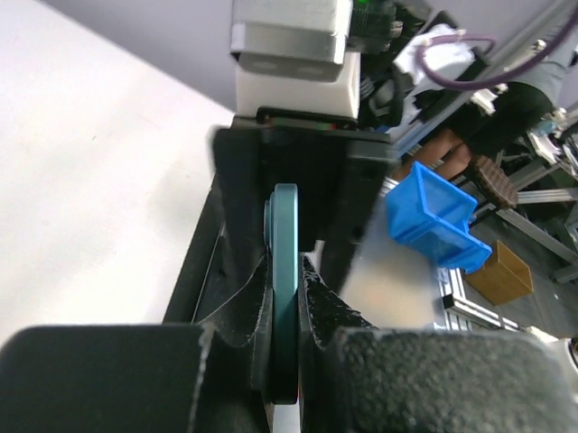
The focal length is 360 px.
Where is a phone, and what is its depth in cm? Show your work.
Position in the image: (285, 271)
Edges: (281, 183), (286, 403)
Size in pixels = √((286 − 281)² + (403 − 183)²) = 220 px
Actual size ≈ 6.8 cm
Depth = focal length × actual size ÷ size in pixels = 360 × 6.8 ÷ 220 = 11.1 cm
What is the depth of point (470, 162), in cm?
207.0
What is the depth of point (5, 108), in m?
0.46
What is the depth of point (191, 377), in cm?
3.4
